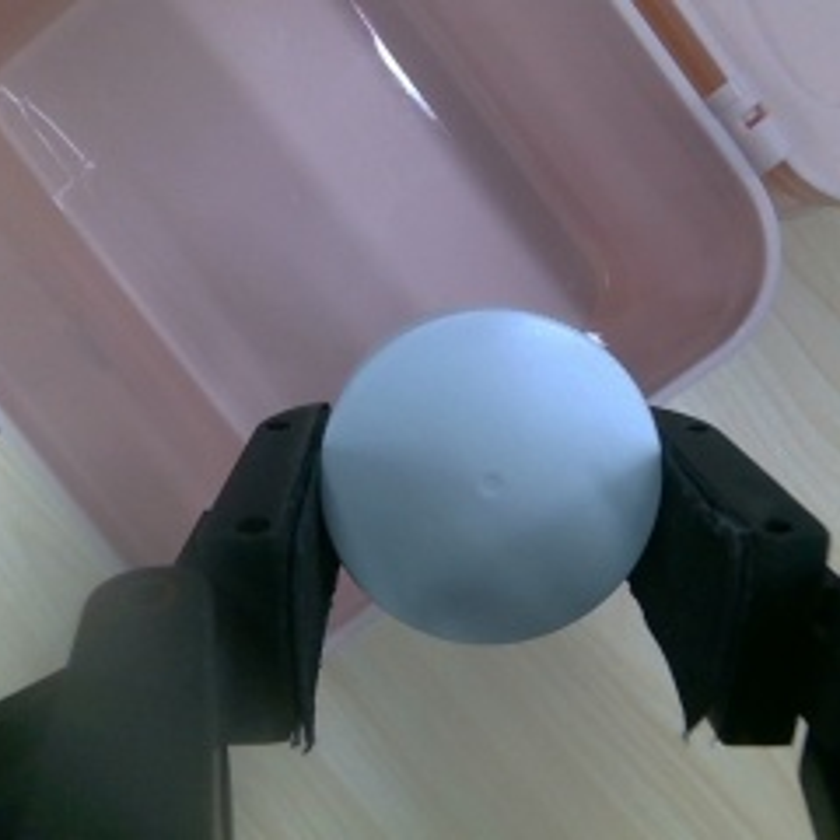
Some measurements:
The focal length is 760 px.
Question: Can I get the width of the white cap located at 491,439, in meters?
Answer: That'd be about 0.038m.

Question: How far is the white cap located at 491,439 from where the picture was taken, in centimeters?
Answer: Approximately 8.2cm.

